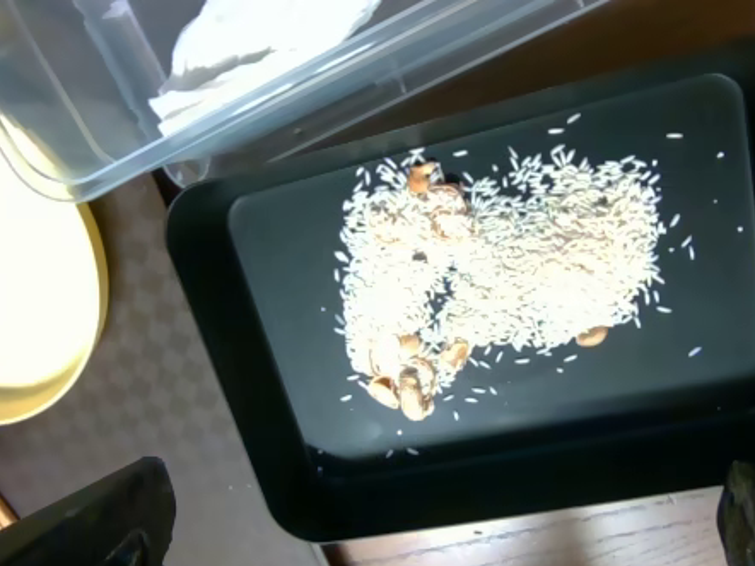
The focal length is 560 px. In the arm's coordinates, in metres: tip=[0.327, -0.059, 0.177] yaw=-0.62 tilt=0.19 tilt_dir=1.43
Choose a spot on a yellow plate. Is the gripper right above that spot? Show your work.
Yellow plate: at (2, 259)
Spot straight below the gripper: (474, 281)
Offset right in the image ≈ -0.257 m
Offset up in the image ≈ 0.004 m
Image right, in the arm's axes = (cos(yaw), sin(yaw)) = (cos(-0.62), sin(-0.62)) = (0.814, -0.581)
Image up, in the arm's axes = (-sin(yaw), cos(yaw)) = (0.581, 0.814)
Move = offset right · image right + offset up · image up = -0.257 · (0.814, -0.581) + 0.004 · (0.581, 0.814) = (-0.207, 0.153) m
Goal = tip + move = (0.327, -0.059) + (-0.207, 0.153) = (0.120, 0.094) m
Length of the move = √((-0.207)² + 0.153²) = 0.257 m
Lined up (within 0.02 m)? 0.257 ≥ 0.02, so no
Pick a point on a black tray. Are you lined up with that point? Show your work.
Black tray: at (627, 428)
Spot straight below the gripper: (474, 281)
Offset right in the image ≈ 0.082 m
Offset up in the image ≈ -0.078 m
Image right, in the arm's axes = (cos(yaw), sin(yaw)) = (cos(-0.62), sin(-0.62)) = (0.814, -0.581)
Image up, in the arm's axes = (-sin(yaw), cos(yaw)) = (0.581, 0.814)
Move = offset right · image right + offset up · image up = 0.082 · (0.814, -0.581) + (-0.078) · (0.581, 0.814) = (0.021, -0.111) m
Goal = tip + move = (0.327, -0.059) + (0.021, -0.111) = (0.348, -0.170) m
Length of the move = √(0.021² + (-0.111)²) = 0.113 m
Lined up (within 0.02 m)? 0.113 ≥ 0.02, so no
